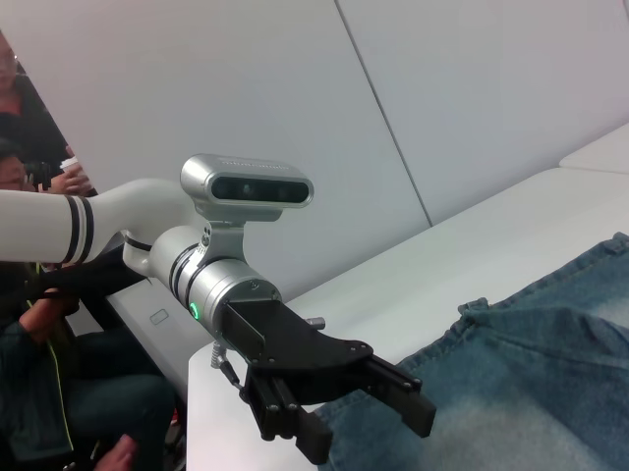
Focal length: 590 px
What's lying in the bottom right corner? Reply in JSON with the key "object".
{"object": "blue denim fabric"}

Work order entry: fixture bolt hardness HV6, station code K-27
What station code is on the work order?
K-27

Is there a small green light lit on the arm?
Yes, it's lit.

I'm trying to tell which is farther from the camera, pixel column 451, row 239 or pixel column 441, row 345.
Pixel column 451, row 239.

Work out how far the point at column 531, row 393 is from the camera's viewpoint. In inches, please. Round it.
17 inches.

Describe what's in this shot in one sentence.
A white robot arm with a silver camera module and a black gripper reaches over a white surface with blue denim on it, with people off to the left.

